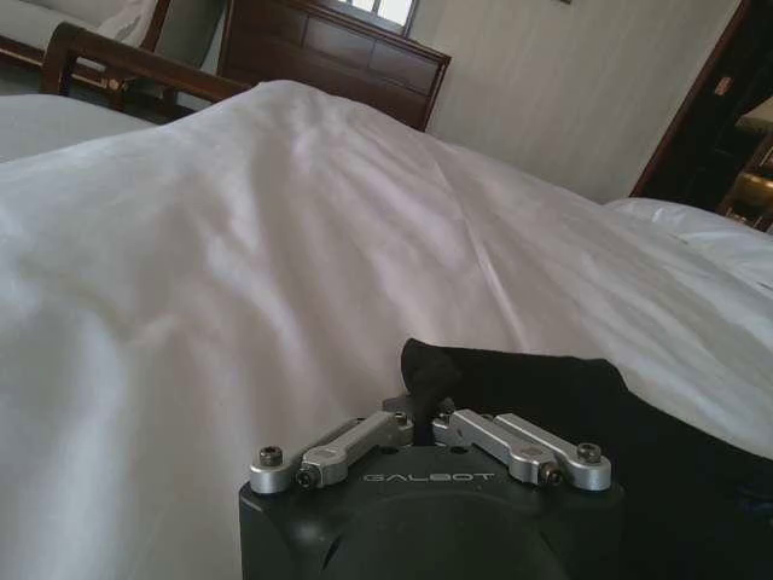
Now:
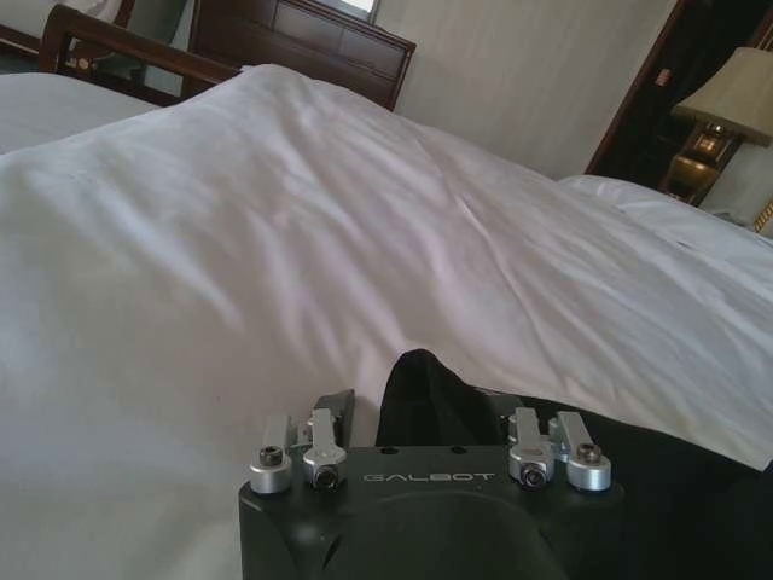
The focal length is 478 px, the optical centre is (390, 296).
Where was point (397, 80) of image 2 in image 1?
[431, 95]
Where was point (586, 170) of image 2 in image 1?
[634, 188]
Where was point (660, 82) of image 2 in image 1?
[719, 92]
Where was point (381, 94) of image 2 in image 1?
[412, 111]
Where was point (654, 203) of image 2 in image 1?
[725, 233]
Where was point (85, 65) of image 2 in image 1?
[115, 86]
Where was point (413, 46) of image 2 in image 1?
[448, 59]
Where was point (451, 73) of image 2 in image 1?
[488, 86]
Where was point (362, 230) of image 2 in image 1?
[314, 328]
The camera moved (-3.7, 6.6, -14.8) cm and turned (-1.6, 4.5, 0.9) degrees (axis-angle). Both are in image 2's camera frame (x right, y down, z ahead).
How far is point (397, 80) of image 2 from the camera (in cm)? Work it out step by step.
Match in image 1: (431, 95)
Lens distortion: small
Without the rotation = (431, 95) rotated by (1.6, -4.5, -0.9) degrees = (390, 79)
Shift in x = 390 - 397 = -7 px, too small to triangulate
Depth ≈ 271.4 cm
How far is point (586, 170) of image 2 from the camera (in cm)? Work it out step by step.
Match in image 1: (634, 188)
Lens distortion: small
Without the rotation = (634, 188) rotated by (1.6, -4.5, -0.9) degrees = (588, 175)
Shift in y = 175 - 170 = 5 px, too small to triangulate
Depth ≈ 353.8 cm
